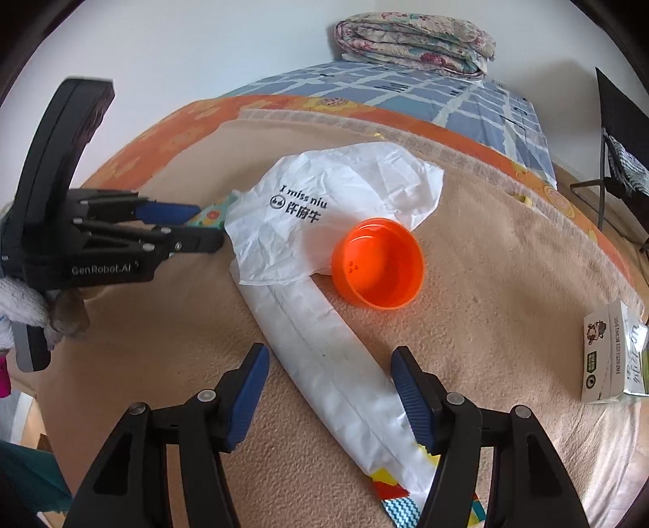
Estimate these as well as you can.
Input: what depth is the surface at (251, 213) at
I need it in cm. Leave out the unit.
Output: 14.5
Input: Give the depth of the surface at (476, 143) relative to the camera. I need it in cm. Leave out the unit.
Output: 28.3
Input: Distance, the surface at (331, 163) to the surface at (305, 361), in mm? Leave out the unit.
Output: 125
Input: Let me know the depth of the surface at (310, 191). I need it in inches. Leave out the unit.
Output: 5.8
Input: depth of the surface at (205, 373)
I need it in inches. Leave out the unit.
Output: 4.9
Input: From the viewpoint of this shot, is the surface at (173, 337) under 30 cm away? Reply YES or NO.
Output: YES
